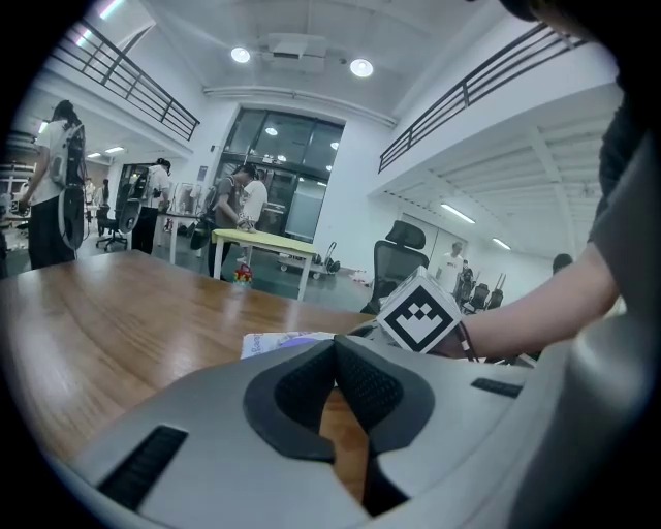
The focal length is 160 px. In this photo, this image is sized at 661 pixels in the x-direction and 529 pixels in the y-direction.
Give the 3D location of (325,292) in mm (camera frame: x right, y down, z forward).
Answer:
(-83, 491, 2542)

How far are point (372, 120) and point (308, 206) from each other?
3.159m

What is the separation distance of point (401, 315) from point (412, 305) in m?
0.015

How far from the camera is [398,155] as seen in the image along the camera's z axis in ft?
8.775

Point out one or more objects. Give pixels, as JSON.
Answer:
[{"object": "pack", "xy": [276, 342]}]

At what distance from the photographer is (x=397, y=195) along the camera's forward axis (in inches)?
155.77

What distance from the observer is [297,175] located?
3.880 m

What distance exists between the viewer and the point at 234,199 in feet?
5.073

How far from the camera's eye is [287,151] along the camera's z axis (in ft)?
12.063

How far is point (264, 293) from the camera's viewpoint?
44.2 centimetres

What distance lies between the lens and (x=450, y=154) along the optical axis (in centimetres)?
138.4

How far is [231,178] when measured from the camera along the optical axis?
1.474 meters

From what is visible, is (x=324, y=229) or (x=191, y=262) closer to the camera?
(x=191, y=262)

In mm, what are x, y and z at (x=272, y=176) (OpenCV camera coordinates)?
(-1614, -2401, 3811)

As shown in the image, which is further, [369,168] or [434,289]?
[369,168]

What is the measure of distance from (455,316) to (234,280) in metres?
1.780

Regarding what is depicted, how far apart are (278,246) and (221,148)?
4336mm

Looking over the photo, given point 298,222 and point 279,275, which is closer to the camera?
point 279,275
